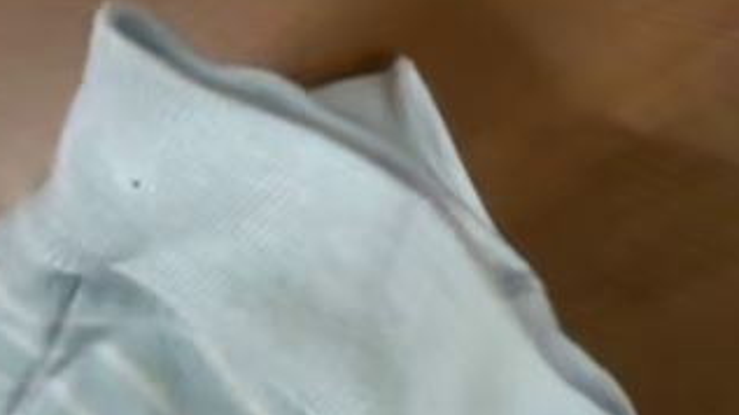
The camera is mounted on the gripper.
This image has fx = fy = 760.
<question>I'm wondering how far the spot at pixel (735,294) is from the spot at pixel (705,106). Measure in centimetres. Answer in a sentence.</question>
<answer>The spot at pixel (735,294) lies at a distance from the spot at pixel (705,106) of about 2.4cm.</answer>
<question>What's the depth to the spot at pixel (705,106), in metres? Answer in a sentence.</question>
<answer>The z-distance from the camera to the spot at pixel (705,106) is 0.089m.</answer>
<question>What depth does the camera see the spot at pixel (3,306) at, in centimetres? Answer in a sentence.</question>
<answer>The camera is separated from the spot at pixel (3,306) by 12.7cm.</answer>
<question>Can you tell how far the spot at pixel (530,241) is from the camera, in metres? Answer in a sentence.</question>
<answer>The distance from the camera to the spot at pixel (530,241) is 0.099m.</answer>
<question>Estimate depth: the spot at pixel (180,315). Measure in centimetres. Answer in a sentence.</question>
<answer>The distance between the lens and the spot at pixel (180,315) is 11.7cm.</answer>
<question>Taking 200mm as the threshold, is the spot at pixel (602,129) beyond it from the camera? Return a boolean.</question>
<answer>False</answer>
